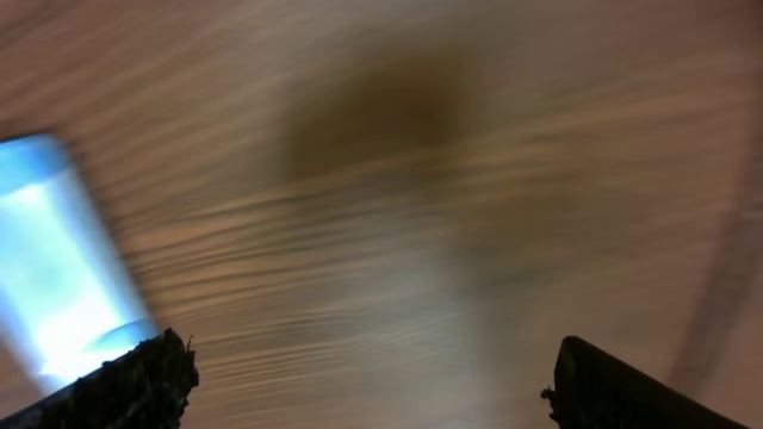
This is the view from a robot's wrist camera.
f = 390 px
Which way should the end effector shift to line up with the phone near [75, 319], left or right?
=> Left.
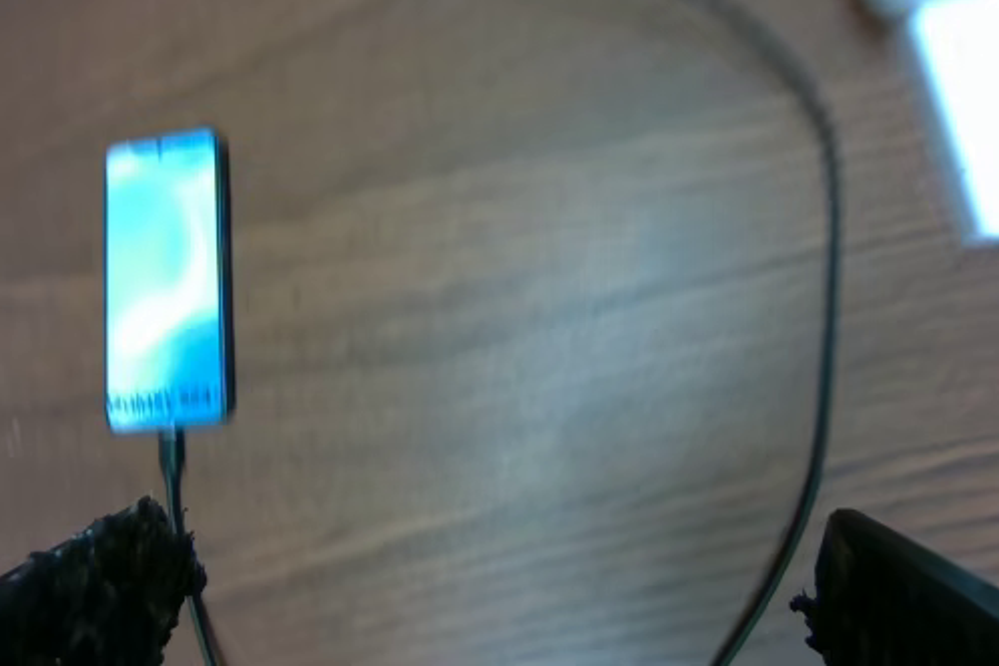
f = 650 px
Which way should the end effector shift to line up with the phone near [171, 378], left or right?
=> Left.
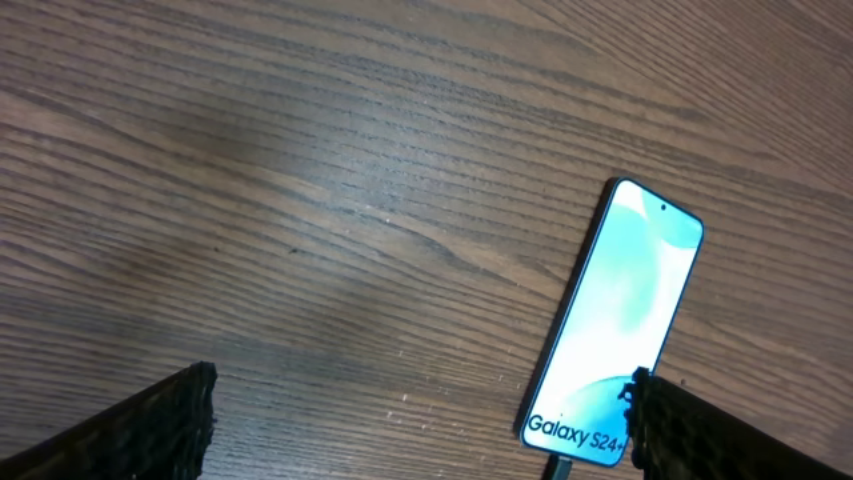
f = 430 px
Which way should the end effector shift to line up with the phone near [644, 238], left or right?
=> Right.
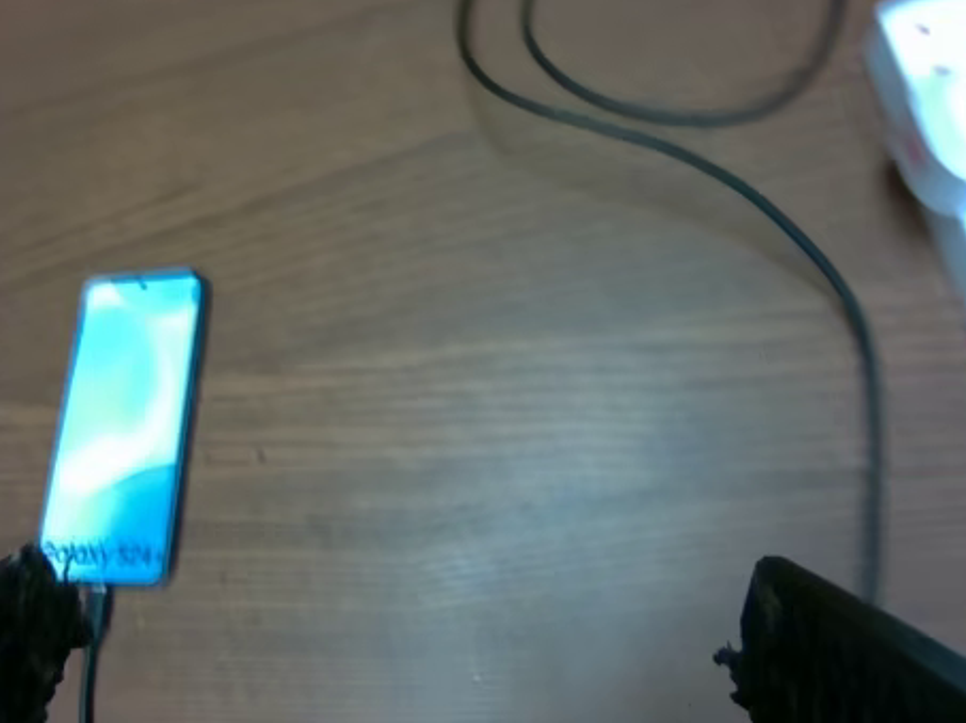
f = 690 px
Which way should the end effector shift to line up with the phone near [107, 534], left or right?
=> Left.
